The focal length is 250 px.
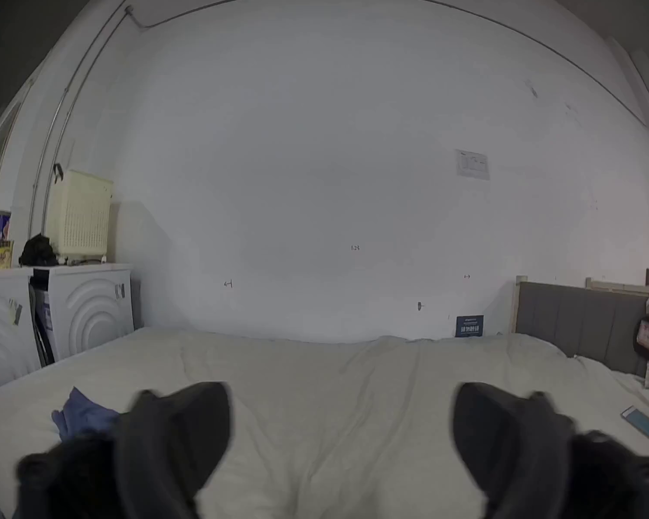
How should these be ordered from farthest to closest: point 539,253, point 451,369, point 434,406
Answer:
1. point 539,253
2. point 451,369
3. point 434,406

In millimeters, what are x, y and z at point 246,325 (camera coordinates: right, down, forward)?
(-408, 336, 1208)

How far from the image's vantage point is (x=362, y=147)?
1.207 metres

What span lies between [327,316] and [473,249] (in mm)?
850

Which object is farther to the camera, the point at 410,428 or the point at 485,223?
the point at 485,223

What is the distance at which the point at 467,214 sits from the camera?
1.173 meters

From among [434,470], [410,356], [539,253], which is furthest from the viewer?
[539,253]

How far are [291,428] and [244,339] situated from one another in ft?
2.268

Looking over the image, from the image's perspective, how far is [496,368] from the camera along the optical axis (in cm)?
68.4

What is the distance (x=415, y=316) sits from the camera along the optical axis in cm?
117.4

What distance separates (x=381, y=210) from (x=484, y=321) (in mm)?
843

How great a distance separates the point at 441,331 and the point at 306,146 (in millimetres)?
1205

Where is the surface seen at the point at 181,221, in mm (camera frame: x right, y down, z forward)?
(-811, -220, 1244)

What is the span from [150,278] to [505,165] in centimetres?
223.5

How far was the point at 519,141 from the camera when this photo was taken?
1157 mm

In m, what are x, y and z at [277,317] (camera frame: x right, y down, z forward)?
(-0.236, 0.289, 1.201)

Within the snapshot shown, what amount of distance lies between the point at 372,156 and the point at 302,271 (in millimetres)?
694

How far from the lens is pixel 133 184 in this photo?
1268 millimetres

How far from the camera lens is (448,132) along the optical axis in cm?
118.5

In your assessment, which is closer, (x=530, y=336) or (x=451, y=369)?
(x=451, y=369)

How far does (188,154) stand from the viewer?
4.106 ft

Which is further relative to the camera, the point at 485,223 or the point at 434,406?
the point at 485,223

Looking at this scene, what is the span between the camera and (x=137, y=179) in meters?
1.267
